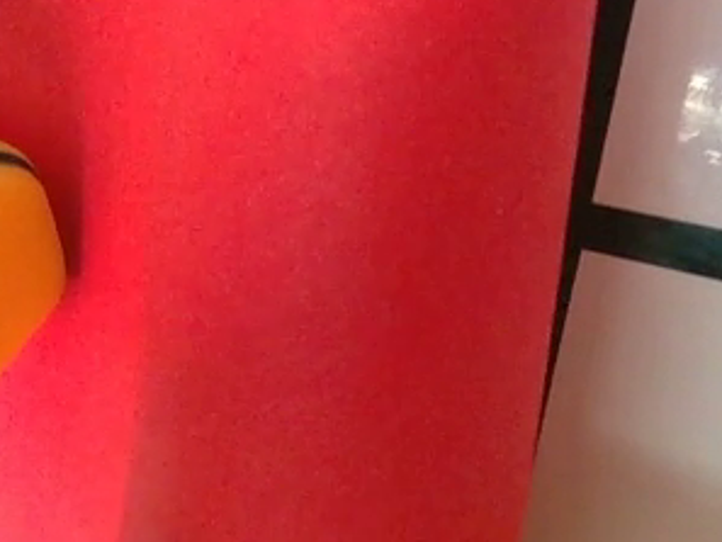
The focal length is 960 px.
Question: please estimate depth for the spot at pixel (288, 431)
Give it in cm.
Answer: Roughly 6.9cm from the viewpoint.

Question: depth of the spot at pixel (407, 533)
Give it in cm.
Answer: That's 7.1cm.

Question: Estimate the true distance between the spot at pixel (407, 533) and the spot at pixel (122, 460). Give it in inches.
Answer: Around 1.9in.

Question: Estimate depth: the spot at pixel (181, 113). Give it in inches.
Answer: Approximately 2.8in.

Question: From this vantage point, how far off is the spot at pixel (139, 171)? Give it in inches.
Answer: The camera is 3.9in from the spot at pixel (139, 171).

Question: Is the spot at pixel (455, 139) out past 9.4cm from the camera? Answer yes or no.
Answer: No

